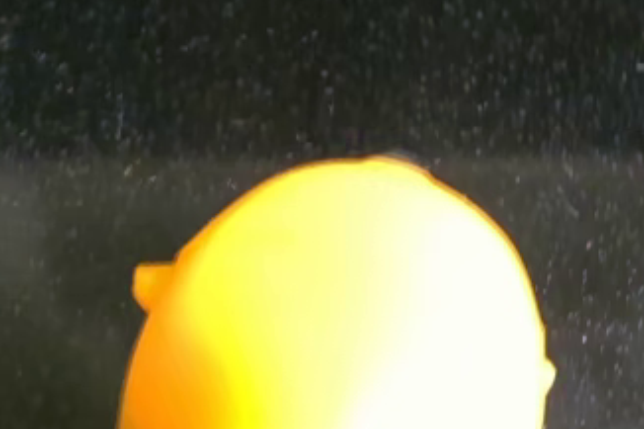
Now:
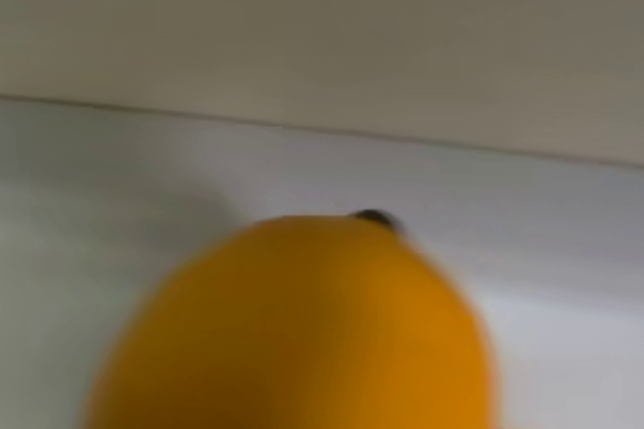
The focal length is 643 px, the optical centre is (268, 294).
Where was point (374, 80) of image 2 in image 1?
out of view
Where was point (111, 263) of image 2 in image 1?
out of view
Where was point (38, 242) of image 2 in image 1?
out of view
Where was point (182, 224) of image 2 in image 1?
out of view
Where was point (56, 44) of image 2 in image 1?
out of view
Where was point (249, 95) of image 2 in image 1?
out of view
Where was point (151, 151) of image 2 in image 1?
out of view
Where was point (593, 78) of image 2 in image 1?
out of view
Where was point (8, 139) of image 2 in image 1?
out of view
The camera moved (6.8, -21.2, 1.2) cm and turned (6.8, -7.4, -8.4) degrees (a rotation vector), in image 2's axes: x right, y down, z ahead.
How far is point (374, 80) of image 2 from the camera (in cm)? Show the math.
In image 1: out of view, so can't triangulate
Depth ≈ 22.5 cm
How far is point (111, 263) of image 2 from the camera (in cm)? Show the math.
In image 1: out of view, so can't triangulate
Depth ≈ 23.4 cm
